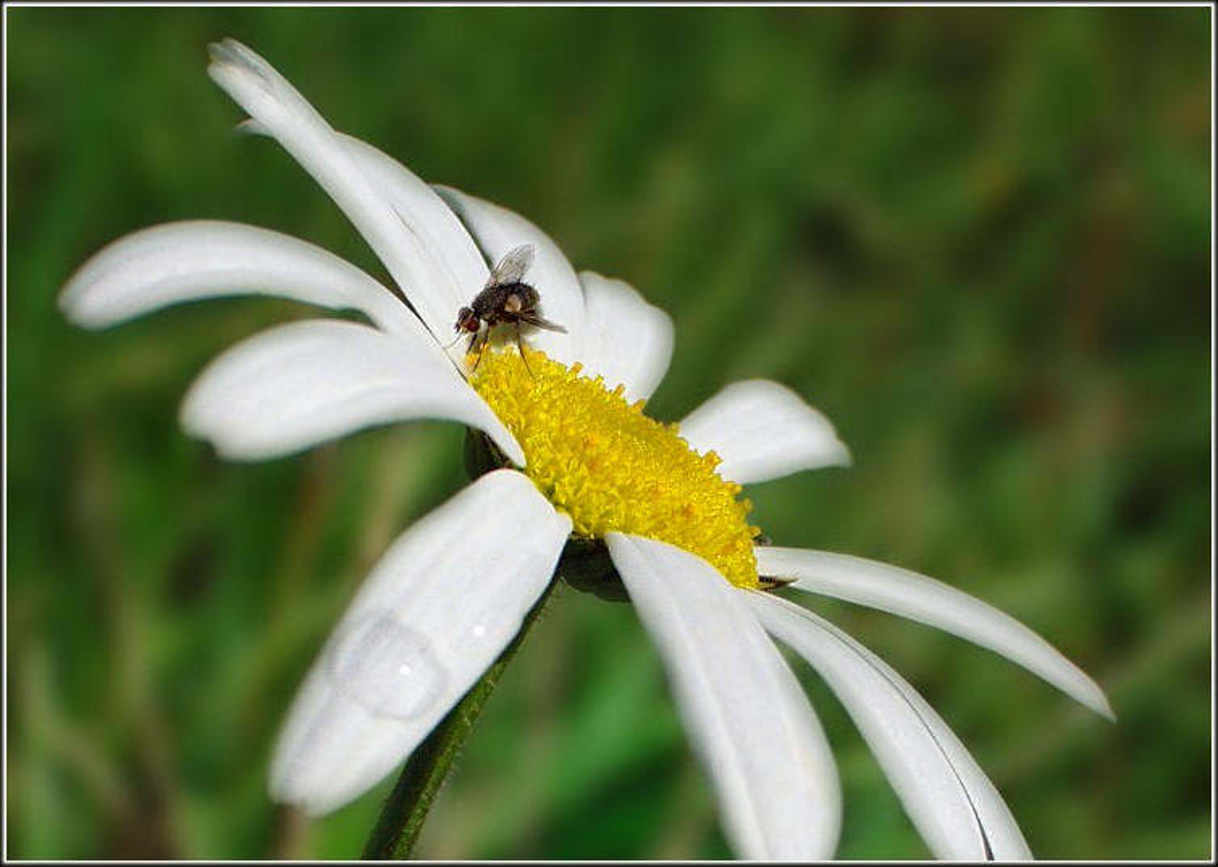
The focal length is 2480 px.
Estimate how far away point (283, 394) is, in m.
0.092
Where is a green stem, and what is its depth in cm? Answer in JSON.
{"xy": [438, 761], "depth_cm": 10.2}
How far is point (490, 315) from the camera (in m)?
0.121
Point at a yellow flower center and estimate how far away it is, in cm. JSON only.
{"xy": [616, 464], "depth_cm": 11.4}
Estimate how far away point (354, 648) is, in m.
0.091
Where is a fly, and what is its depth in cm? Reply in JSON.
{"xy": [504, 301], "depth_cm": 12.3}
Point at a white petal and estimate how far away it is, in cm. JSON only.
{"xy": [222, 275], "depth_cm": 10.0}
